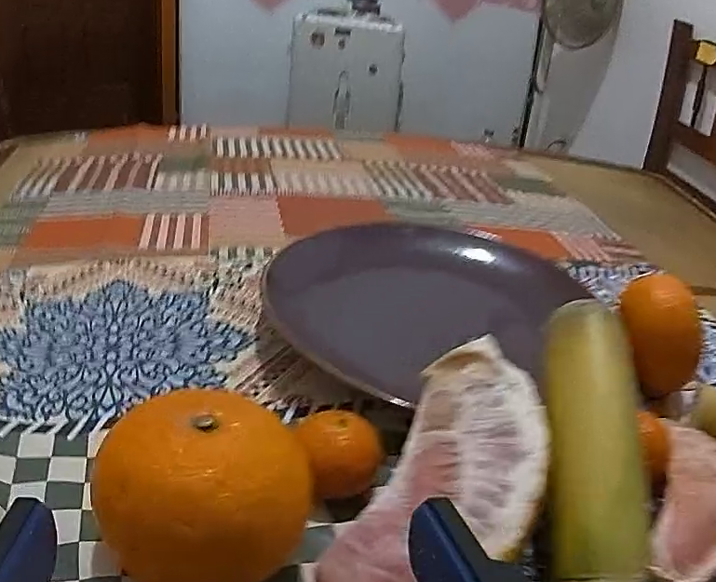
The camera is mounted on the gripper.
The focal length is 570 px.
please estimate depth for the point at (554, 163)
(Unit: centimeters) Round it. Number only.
147
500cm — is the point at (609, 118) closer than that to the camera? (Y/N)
Y
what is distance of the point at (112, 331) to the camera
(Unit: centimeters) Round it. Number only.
27
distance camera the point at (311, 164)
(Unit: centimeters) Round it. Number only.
112
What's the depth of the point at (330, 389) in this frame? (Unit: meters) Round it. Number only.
0.26
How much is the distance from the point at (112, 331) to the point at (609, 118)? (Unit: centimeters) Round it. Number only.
206
